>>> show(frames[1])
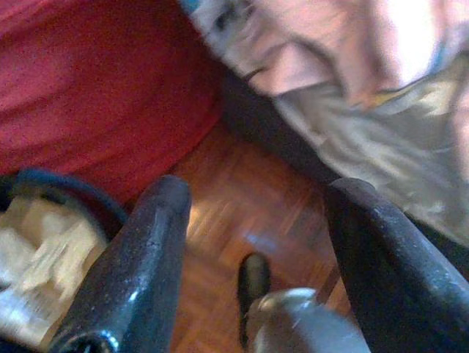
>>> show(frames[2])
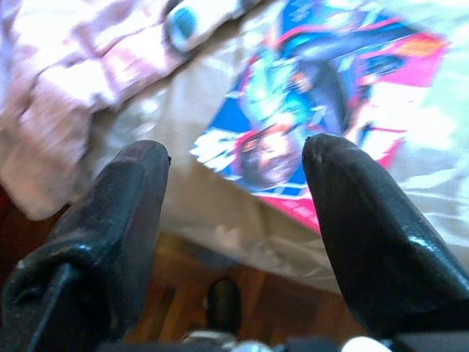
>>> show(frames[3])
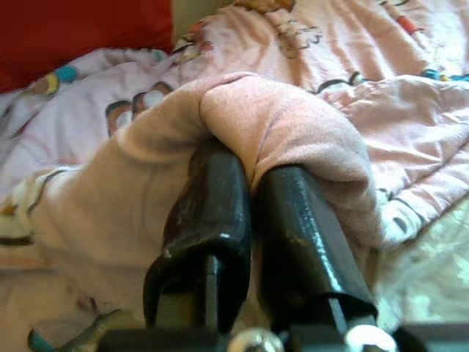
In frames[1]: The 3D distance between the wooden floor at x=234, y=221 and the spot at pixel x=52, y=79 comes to 17.8 inches.
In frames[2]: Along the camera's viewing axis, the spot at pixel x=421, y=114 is 10.0 inches out.
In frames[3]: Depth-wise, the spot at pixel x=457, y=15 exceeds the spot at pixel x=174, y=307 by 22.8 inches.
